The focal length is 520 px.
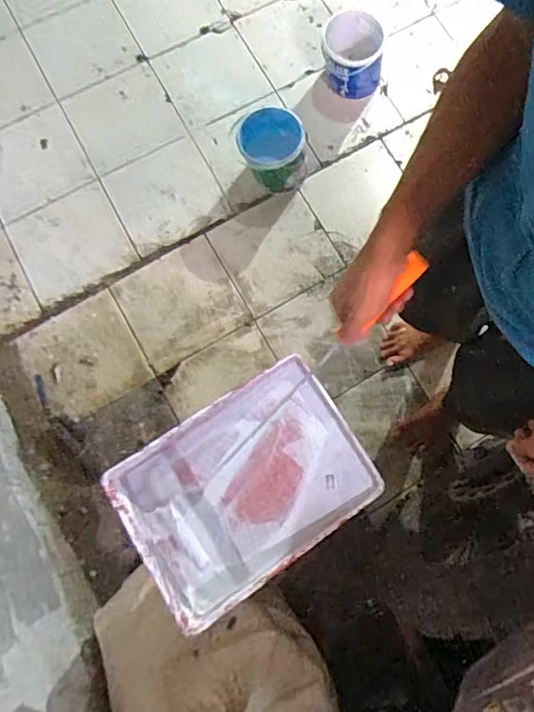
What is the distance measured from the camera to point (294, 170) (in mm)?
1392

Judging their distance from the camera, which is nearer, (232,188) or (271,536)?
(271,536)

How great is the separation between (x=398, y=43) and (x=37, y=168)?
1.202 meters

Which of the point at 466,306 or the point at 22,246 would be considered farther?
the point at 22,246

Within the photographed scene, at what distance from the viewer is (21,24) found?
1695mm

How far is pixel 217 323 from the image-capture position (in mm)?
1508

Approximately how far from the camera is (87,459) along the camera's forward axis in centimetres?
150.1

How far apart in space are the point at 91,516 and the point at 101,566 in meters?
0.127

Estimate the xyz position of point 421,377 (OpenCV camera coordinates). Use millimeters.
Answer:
(441, 48, 1402)

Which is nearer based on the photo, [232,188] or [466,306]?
[466,306]

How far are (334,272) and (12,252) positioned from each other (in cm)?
93.4

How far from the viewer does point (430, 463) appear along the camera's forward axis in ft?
4.388

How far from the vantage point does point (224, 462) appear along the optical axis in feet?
3.080

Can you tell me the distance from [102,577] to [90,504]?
0.605 feet

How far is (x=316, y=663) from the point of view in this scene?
1077 mm

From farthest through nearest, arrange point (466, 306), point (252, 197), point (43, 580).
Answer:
point (252, 197)
point (43, 580)
point (466, 306)

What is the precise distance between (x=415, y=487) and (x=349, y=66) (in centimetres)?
117.0

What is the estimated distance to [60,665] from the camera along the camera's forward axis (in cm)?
127.1

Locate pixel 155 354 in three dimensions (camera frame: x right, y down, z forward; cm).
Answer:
(-27.8, -2.7, 154.6)

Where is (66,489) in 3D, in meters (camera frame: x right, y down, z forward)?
(-0.474, 0.315, 1.530)

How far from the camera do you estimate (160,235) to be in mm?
1596

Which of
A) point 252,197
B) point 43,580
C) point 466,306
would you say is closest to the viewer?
point 466,306

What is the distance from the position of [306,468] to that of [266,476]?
68 millimetres
